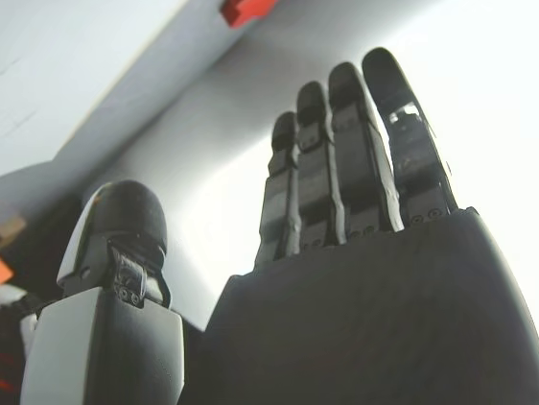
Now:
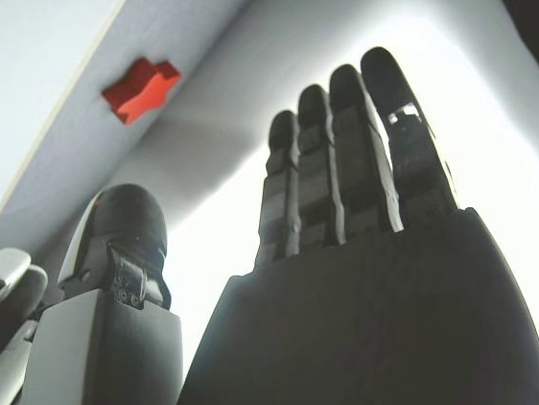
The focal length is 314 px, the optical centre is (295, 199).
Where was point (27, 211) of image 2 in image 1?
[113, 112]
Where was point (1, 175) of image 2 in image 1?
[121, 54]
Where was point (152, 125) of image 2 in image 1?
[233, 44]
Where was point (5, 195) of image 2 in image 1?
[112, 82]
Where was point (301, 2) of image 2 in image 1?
out of view
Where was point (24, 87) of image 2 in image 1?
out of view
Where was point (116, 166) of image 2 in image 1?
[189, 85]
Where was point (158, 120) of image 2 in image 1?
[242, 39]
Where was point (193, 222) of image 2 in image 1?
[256, 155]
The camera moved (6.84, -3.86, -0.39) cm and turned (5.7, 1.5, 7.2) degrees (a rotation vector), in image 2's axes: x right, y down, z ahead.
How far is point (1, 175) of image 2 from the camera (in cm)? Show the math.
Same point in image 1: (121, 54)
Lens distortion: small
Without the rotation = (121, 54) rotated by (-5.7, -1.5, -7.2) degrees = (102, 111)
Shift in x = 102 − 1 = 101 px
Pixels from centre = 102 − 295 = -193 px
Depth = (focal length × move right − pixels from centre × move ahead) ÷ shift = (314 × 6.84 − (-193) × (-0.39)) ÷ 101 = (2147.76 − 75.27) ÷ 101 = 2072.49 ÷ 101 = 20.5 cm
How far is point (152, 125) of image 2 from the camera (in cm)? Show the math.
Same point in image 1: (233, 44)
Lens distortion: small
Without the rotation = (233, 44) rotated by (-5.7, -1.5, -7.2) degrees = (211, 89)
Shift in x = 211 − 152 = 59 px
Pixels from centre = 211 − 295 = -84 px
Depth = (focal length × move right − pixels from centre × move ahead) ÷ shift = (314 × 6.84 − (-84) × (-0.39)) ÷ 59 = (2147.76 − 32.76) ÷ 59 = 2115 ÷ 59 = 35.8 cm
